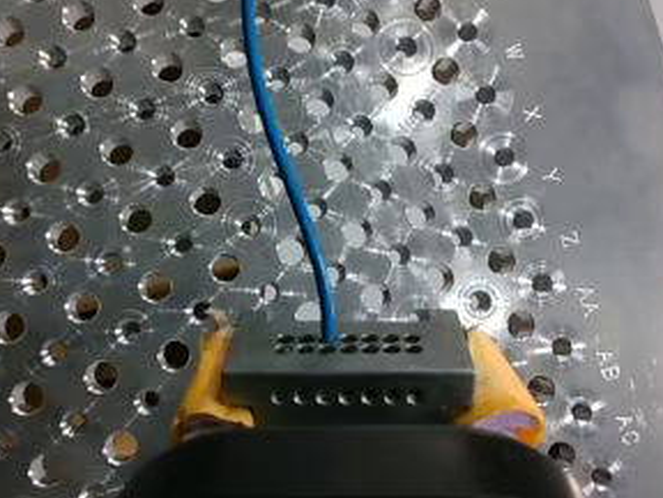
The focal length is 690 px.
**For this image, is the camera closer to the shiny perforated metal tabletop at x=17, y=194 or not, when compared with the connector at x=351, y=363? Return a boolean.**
false

